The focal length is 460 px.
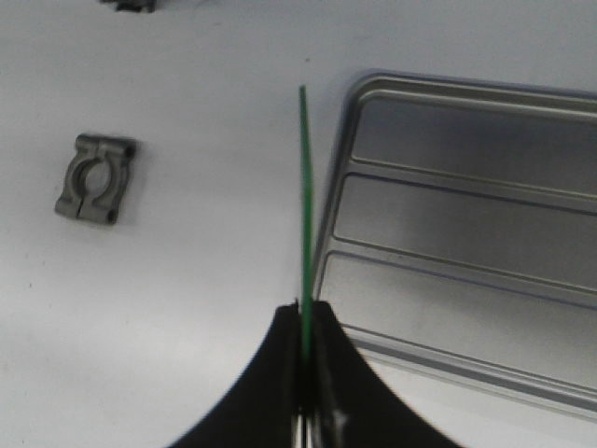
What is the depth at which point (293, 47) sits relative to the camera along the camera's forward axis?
275 mm

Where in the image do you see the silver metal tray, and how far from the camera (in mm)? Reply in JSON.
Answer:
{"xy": [522, 364], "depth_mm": 221}

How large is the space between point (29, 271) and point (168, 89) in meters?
0.15

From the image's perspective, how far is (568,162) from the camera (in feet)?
0.74

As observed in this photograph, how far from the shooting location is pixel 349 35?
0.27 metres

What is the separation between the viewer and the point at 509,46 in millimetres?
242

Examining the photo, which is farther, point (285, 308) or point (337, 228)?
point (337, 228)

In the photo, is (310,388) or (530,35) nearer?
(310,388)

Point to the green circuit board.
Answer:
(304,205)

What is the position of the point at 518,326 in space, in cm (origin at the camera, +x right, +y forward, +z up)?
(10.7, 22.4, -5.4)

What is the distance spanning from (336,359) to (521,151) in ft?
0.62

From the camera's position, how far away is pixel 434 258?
0.779 feet

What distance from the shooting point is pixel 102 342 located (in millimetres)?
288

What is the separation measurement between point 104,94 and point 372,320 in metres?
0.23

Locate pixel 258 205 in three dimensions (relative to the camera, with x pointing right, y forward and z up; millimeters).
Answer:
(-22, 270, 4)

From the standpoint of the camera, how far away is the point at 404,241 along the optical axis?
0.24m

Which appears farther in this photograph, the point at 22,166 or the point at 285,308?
the point at 22,166

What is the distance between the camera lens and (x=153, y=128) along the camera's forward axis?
294mm

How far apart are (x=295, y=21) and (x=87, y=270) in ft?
0.67
